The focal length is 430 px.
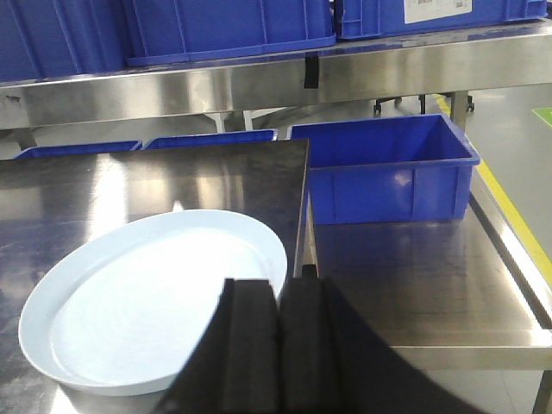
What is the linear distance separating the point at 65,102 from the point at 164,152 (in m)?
0.149

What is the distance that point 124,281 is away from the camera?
32.8 centimetres

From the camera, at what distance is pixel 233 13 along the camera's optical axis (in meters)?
0.683

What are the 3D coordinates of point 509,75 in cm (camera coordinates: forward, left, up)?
(51.0, -27.3, 13.7)

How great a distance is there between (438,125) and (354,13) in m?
0.636

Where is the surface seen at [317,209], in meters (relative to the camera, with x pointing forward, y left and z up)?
(1.117, -0.110, -0.043)

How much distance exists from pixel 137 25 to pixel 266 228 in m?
0.520

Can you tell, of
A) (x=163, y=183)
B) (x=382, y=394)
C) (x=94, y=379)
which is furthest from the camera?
(x=163, y=183)

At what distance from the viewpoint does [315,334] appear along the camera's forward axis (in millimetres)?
94

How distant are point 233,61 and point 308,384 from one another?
57.0 cm

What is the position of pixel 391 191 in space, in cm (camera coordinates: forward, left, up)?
(108.1, -28.9, 0.2)

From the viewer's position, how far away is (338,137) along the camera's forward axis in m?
1.239

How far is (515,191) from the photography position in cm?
193.2

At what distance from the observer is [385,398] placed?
0.228ft

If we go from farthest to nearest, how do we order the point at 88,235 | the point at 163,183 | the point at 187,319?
1. the point at 163,183
2. the point at 88,235
3. the point at 187,319

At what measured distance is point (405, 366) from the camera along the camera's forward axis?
3.10 inches

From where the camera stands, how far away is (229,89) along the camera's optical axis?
0.556 metres

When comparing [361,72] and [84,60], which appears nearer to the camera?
[361,72]

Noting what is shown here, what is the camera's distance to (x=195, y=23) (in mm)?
695

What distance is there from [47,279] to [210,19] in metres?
0.506

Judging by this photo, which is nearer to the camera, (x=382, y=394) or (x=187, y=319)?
(x=382, y=394)

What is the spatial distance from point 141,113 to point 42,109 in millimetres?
139
